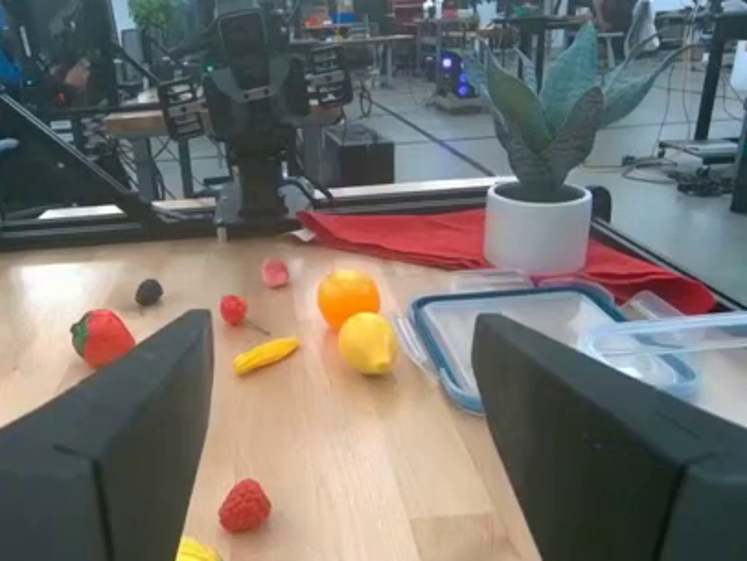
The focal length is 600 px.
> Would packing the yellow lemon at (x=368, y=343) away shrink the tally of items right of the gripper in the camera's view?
Yes.
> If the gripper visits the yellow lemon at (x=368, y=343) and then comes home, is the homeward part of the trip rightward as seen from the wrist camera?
No.
